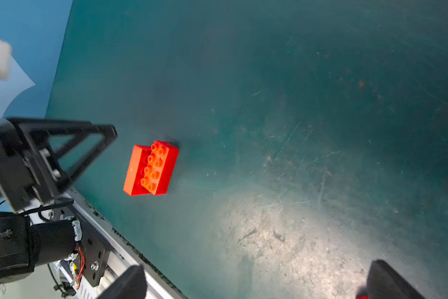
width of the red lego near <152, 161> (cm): 6.1
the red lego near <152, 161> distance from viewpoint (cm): 32.6
